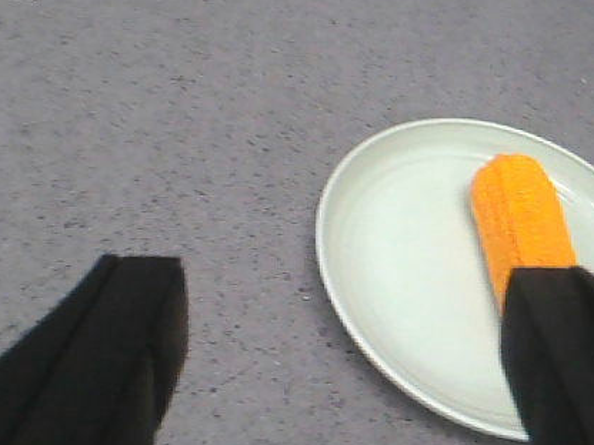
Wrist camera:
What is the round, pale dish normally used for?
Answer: Holding or serving food
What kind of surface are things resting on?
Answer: A speckled grey surface
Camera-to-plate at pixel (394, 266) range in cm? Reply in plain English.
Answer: The plate at pixel (394, 266) sits about 37.5 cm away.
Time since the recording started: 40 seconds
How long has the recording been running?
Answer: 40 seconds
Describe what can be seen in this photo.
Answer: A pale, round plate with a raised rim sits on a speckled grey surface, partly cut off at the right. A bright orange, elongated object lies on the plate. Two dark, blurry gripper fingers show at the lower left and lower right.
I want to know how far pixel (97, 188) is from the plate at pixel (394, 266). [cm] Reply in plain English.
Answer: Estimated: 16.5 cm.
